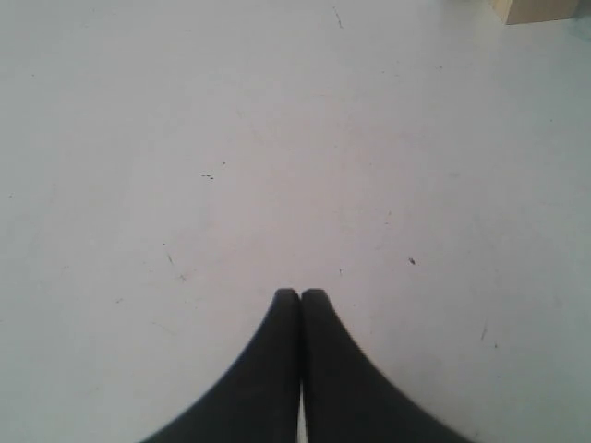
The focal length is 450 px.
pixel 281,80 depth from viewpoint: 391 millimetres.
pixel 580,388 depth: 201 millimetres.
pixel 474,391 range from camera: 203 millimetres.
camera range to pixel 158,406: 209 millimetres.
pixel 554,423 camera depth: 192 millimetres.
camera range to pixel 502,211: 273 millimetres.
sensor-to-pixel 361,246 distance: 262 millimetres.
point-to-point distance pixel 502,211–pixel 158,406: 216 millimetres.
